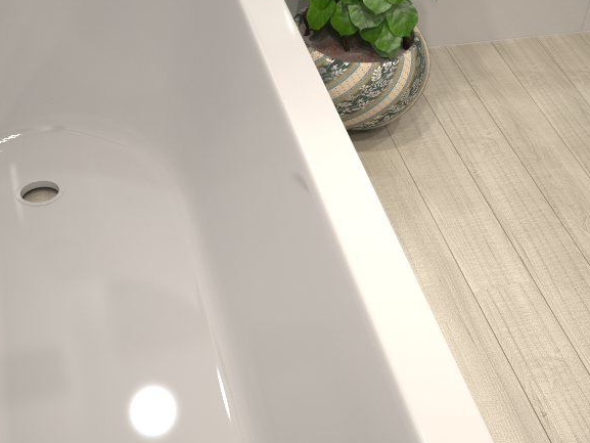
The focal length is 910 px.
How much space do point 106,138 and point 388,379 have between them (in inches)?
57.1

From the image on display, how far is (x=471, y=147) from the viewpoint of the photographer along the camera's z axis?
2464 mm

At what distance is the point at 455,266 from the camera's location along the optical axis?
2.14 metres

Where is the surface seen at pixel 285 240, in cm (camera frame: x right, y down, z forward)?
(-1, 3, 148)

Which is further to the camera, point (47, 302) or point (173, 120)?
point (173, 120)

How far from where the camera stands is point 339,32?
2.25 meters

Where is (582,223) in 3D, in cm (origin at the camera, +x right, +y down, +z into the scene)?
(73, 1, 226)

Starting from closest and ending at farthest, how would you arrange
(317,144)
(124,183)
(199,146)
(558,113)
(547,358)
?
(317,144)
(547,358)
(199,146)
(124,183)
(558,113)

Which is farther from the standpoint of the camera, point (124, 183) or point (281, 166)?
point (124, 183)

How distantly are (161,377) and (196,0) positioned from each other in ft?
2.61

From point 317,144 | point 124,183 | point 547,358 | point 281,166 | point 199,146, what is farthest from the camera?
point 124,183

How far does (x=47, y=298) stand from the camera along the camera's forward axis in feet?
6.50

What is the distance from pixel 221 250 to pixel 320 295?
66 cm

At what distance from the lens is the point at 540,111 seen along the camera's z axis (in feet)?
8.53

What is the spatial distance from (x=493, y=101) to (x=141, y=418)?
1.42 metres

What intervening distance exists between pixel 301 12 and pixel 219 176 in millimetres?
684

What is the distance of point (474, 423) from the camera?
3.41 ft

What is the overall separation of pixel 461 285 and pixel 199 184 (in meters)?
0.65

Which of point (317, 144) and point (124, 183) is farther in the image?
point (124, 183)

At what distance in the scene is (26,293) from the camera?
1988mm

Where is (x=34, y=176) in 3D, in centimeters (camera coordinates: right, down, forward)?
(-63, -11, 226)

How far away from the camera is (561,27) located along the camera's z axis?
2.88 m

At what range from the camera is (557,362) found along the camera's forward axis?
1.95 meters
